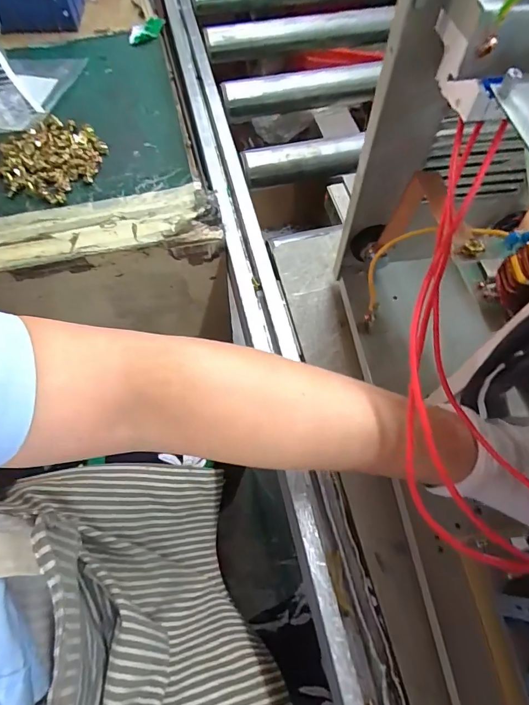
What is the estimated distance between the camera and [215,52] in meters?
0.697

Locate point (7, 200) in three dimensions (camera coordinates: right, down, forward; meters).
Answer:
(-0.280, -0.167, 0.443)

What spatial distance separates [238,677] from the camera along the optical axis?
422 millimetres

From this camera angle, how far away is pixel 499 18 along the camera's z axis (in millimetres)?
160

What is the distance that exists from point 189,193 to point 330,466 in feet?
1.117

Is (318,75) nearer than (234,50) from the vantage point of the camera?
Yes

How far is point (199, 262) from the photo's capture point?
1.511 feet

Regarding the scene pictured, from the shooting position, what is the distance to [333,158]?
533 mm

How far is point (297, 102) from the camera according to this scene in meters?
0.641

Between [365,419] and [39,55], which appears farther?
[39,55]

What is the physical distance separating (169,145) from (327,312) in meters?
0.286

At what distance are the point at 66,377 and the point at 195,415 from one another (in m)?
0.068

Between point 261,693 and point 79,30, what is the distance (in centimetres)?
90.2

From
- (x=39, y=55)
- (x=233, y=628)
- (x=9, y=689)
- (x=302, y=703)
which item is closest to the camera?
(x=9, y=689)

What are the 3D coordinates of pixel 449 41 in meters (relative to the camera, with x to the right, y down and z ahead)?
(0.096, -0.161, 0.209)

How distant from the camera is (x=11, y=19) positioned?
0.607 metres

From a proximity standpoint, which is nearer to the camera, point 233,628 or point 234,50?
point 233,628

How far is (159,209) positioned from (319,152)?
0.233 meters

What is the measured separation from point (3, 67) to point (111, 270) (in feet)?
1.185

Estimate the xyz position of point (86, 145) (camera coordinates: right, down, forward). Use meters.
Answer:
(-0.206, -0.240, 0.470)

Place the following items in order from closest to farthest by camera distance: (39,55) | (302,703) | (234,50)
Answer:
1. (302,703)
2. (39,55)
3. (234,50)

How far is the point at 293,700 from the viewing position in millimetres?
408

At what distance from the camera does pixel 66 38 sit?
596mm
